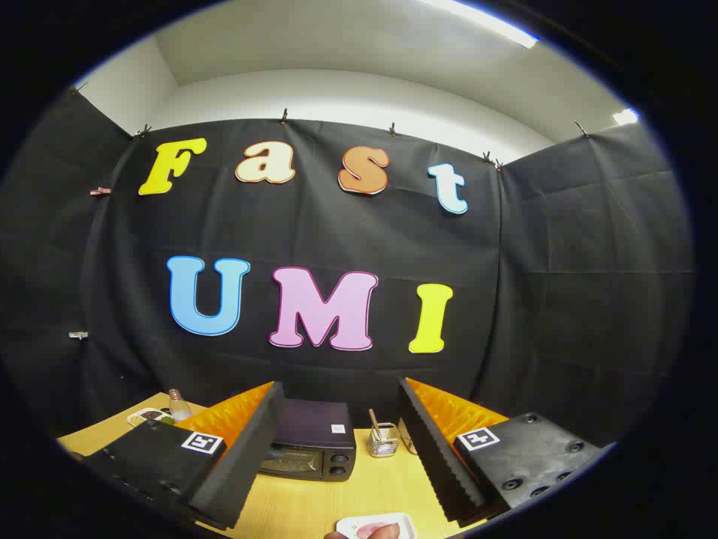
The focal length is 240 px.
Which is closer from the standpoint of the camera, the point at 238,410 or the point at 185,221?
the point at 238,410

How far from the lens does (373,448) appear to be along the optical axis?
1.734ft

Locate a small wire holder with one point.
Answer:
[384, 440]

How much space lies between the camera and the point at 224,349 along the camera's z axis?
672 mm

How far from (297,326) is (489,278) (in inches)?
29.51

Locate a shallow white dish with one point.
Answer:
[148,415]

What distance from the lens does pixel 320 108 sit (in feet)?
2.787

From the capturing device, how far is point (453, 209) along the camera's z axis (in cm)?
84.8

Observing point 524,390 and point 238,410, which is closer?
point 238,410

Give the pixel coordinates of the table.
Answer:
(307, 509)

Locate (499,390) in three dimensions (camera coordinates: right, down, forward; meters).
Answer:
(0.580, 0.552, 0.728)

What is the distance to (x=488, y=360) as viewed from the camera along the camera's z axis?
81.1cm

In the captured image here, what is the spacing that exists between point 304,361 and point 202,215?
0.683m

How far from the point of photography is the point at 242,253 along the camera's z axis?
0.726 m

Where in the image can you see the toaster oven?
[313,448]

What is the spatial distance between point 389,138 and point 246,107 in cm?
71.6

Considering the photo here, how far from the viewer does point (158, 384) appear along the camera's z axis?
1.941 feet

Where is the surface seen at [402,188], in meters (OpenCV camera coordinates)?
(0.165, -0.343, 0.835)

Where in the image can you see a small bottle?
(179,407)

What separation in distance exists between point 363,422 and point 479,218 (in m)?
1.010

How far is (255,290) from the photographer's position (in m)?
0.720

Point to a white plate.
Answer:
(348,525)

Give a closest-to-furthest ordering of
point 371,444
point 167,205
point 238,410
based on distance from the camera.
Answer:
point 238,410
point 371,444
point 167,205
